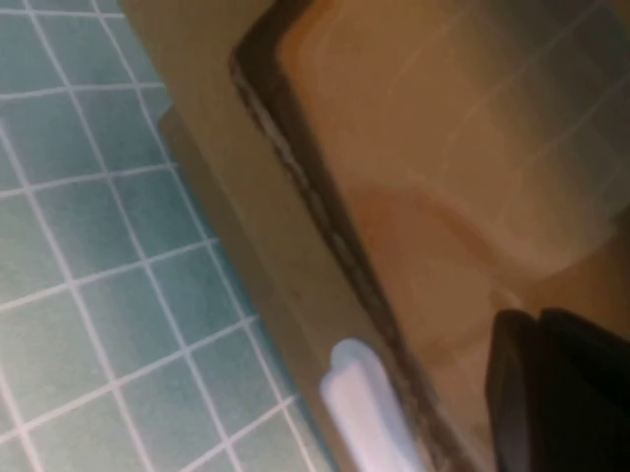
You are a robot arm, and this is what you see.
Find the depth of the spot at pixel <19, 372>. Answer in a sentence. Answer: I'd estimate 24.3 centimetres.
depth from camera for the spot at pixel <503, 328>
Answer in a sentence. Answer: It's roughly 10.7 centimetres from the lens.
What is the depth value of the spot at pixel <313, 381>? Tell me briefly. Answer: Roughly 31.8 centimetres.
Estimate depth: the spot at pixel <579, 347>. Answer in a sentence. Answer: It's about 9.7 centimetres away.
How far away from the viewer does the spot at pixel <103, 365> sit? Tell me briefly. Answer: Roughly 26.8 centimetres.
So how far away from us is the spot at pixel <197, 192> in this picture? Tell me briefly. Answer: Close to 34.3 centimetres.
